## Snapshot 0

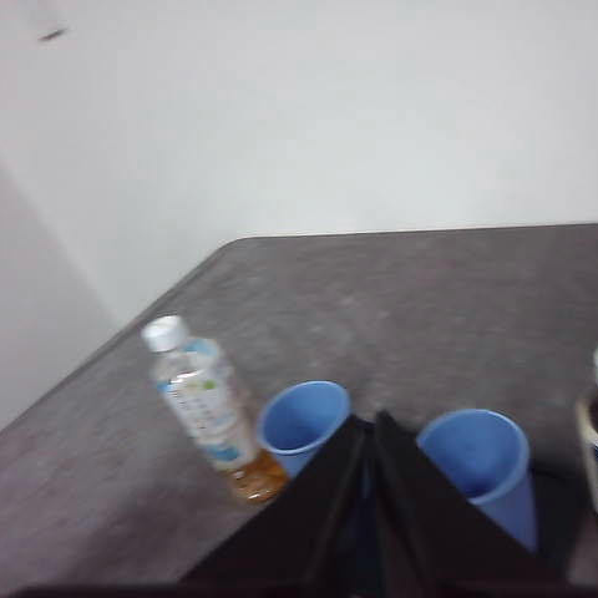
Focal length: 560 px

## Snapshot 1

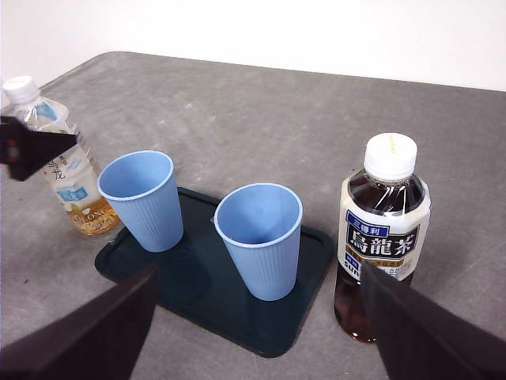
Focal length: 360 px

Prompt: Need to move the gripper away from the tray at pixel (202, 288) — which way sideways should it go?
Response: Right.

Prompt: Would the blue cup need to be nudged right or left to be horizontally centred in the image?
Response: Right.

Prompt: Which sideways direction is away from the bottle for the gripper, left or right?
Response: Left.

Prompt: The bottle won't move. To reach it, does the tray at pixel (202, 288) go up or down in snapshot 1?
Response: Up.

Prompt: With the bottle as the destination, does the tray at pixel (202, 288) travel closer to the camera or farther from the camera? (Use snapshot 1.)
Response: Closer.

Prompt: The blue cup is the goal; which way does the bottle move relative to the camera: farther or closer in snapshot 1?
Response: Farther.

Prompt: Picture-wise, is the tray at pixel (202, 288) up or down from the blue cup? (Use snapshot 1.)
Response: Down.

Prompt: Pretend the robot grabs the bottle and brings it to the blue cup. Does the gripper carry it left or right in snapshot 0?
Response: Right.

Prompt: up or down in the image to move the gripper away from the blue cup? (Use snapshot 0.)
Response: Up.

